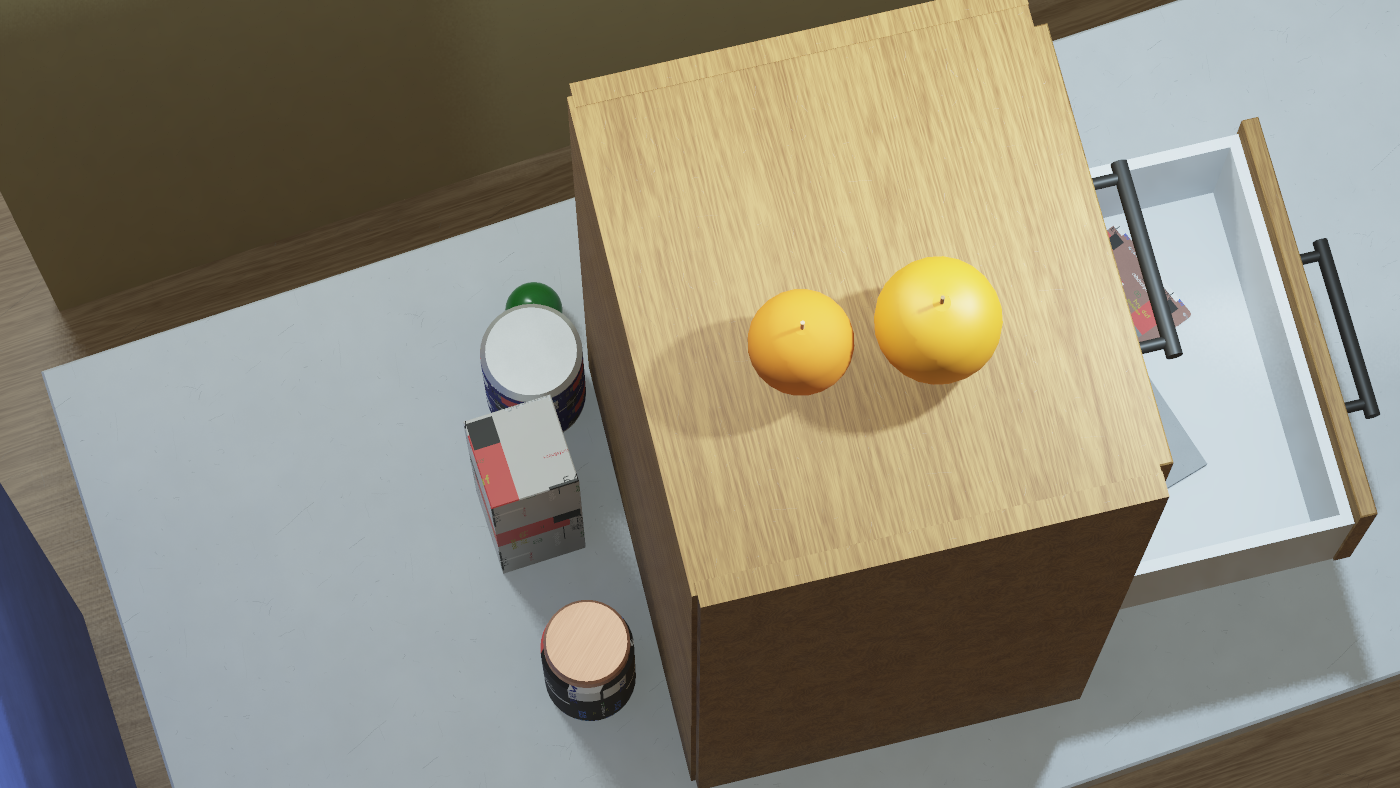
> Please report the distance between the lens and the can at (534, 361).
approximately 2.91 m
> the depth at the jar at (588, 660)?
approximately 2.84 m
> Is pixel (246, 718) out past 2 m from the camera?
yep
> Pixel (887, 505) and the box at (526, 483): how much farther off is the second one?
approximately 0.40 m
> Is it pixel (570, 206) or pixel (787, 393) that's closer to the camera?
pixel (787, 393)
